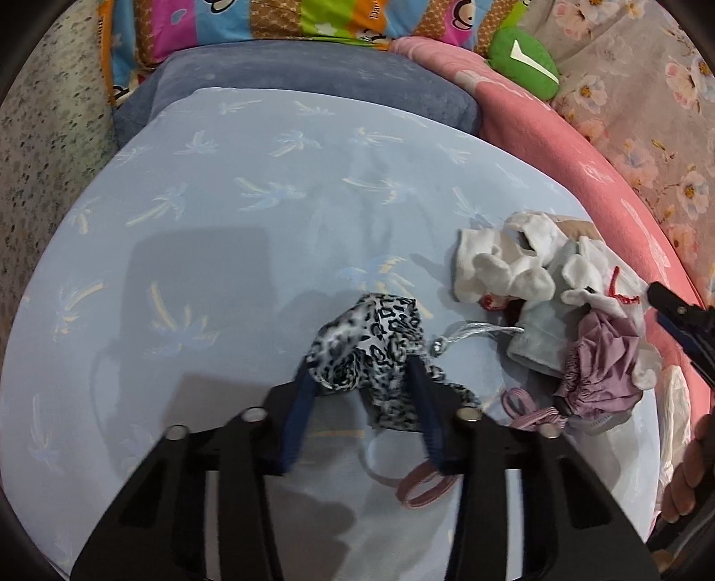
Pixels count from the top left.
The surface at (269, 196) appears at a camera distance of 17 cm.
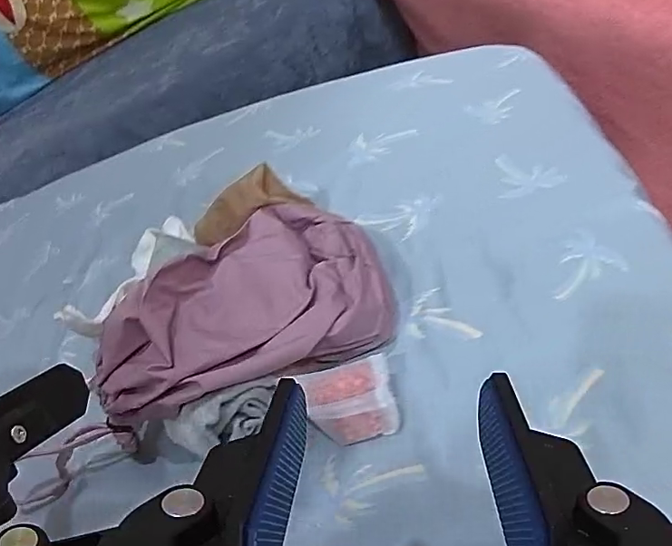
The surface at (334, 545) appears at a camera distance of 22 cm.
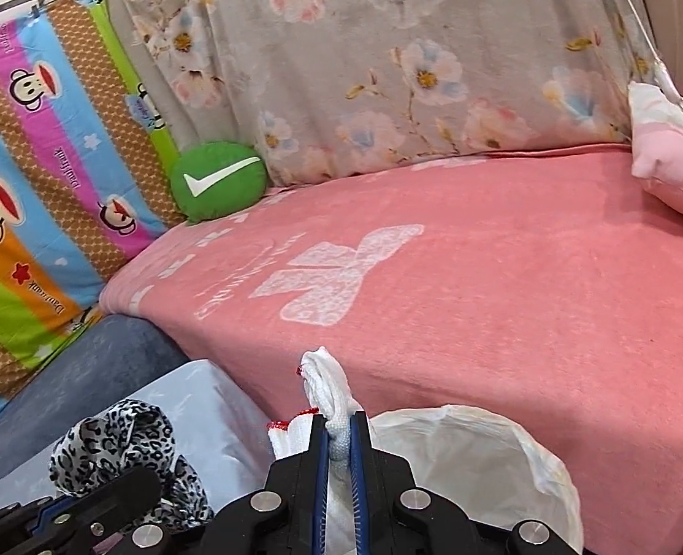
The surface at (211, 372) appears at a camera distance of 56 cm.
